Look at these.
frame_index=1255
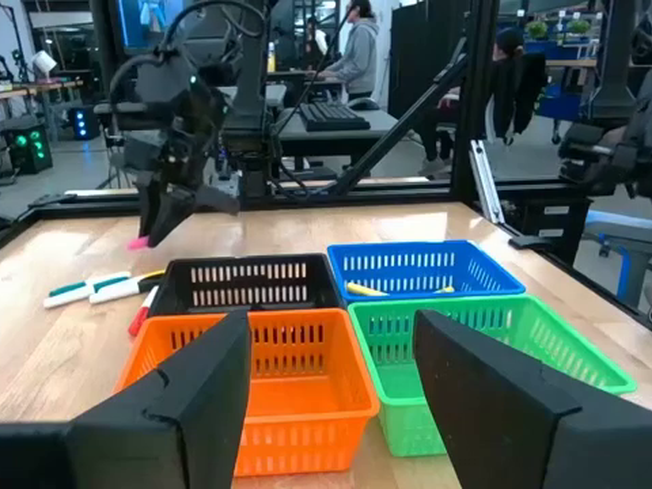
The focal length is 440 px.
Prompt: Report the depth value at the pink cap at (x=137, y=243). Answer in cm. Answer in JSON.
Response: {"estimate_cm": 59.6}

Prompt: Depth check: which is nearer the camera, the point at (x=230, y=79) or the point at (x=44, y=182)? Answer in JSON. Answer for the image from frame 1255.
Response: {"estimate": "point at (x=230, y=79)"}

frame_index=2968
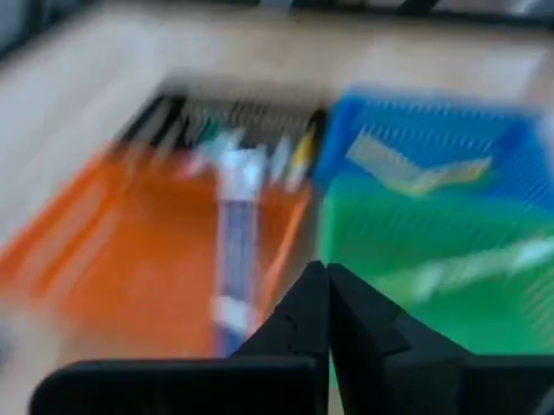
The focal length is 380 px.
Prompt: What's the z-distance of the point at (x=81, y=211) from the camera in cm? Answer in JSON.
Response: {"estimate_cm": 25.3}

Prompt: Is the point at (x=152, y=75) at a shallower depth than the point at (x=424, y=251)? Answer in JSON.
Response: {"estimate": false}

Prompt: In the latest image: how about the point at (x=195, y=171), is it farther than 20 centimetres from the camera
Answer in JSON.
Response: {"estimate": true}

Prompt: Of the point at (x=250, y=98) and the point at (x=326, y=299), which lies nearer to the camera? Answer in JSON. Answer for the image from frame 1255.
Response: {"estimate": "point at (x=326, y=299)"}

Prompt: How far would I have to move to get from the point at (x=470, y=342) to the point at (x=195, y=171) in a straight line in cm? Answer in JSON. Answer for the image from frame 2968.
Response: {"estimate_cm": 21.2}

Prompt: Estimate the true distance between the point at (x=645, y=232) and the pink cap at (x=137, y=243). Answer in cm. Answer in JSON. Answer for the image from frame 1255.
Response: {"estimate_cm": 79.4}

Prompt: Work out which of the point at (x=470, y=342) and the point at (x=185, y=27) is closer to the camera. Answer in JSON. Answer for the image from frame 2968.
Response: {"estimate": "point at (x=470, y=342)"}

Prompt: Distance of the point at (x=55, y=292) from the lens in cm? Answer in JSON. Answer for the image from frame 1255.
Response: {"estimate_cm": 45.7}

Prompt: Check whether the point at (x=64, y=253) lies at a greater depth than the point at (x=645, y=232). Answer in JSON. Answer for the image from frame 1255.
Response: {"estimate": false}

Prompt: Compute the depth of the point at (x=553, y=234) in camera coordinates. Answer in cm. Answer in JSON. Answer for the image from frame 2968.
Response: {"estimate_cm": 21.5}

